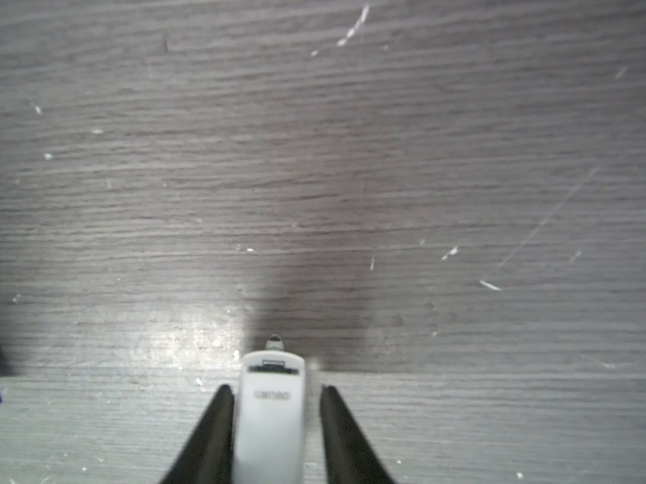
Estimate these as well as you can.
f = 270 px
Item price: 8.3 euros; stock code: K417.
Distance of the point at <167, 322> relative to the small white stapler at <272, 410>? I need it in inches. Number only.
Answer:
2.1
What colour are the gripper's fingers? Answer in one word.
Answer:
Black
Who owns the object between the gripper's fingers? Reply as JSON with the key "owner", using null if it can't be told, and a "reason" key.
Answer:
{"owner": null, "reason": "The photo doesn't show who owns it."}
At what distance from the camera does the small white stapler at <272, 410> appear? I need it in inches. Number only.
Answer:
3.0
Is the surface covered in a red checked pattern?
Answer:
No, it's grey with a wood-grain pattern.
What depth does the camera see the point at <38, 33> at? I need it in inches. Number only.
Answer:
2.8
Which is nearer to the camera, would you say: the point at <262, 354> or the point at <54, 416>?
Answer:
point at <262, 354>
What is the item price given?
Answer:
8.3 euros
